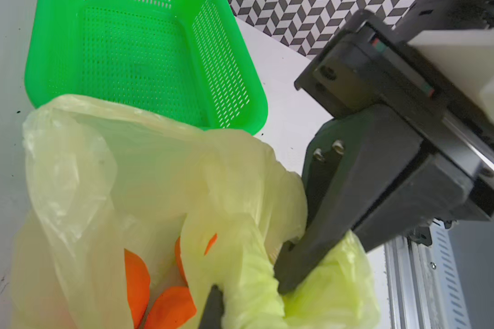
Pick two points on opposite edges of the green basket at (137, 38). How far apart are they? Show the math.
Physical size: about 26.2 cm
Edges: (36, 14), (244, 42)
Apparent size = sqrt((244 - 36)^2 + (42 - 14)^2) = 210 px
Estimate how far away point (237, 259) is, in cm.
9.0
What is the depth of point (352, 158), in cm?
11.6
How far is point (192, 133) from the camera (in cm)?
14.8
